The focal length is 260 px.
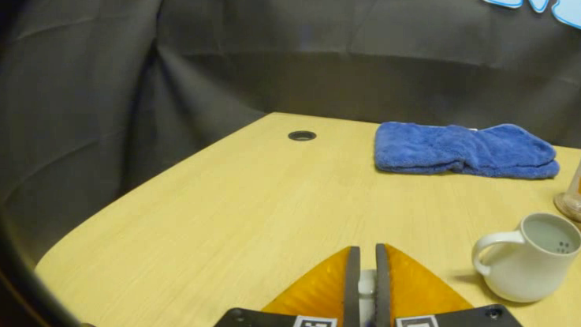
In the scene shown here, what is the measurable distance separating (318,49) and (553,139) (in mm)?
704

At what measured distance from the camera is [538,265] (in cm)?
9.7

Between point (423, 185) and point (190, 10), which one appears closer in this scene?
point (423, 185)

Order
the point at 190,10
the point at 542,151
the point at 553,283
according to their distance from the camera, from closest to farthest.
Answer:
the point at 553,283, the point at 542,151, the point at 190,10

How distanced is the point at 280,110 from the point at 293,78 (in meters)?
0.109

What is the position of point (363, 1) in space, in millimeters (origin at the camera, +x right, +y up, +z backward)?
(139, 418, -449)

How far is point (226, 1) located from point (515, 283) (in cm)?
83.0

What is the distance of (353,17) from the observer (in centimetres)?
47.7

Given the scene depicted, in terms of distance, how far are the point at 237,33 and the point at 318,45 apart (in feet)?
0.777

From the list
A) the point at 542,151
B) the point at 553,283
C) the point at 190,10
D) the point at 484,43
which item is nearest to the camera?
the point at 553,283

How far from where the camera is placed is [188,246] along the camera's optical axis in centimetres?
24.6

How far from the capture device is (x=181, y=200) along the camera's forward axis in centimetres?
33.0

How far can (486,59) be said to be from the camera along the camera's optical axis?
0.399m

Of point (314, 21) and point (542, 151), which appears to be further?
point (314, 21)

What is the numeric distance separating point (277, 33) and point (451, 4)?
43.0cm

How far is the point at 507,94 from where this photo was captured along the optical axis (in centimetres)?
41.2

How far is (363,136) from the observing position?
532 mm

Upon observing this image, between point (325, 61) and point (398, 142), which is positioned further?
point (325, 61)

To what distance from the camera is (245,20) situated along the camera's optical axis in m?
0.568

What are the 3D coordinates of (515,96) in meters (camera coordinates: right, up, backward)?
(0.527, 0.177, -0.405)

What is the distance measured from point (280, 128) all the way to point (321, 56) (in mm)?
219

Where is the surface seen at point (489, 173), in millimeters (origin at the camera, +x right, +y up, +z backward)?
(317, -27, -317)

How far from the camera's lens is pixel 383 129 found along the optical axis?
19.11 inches
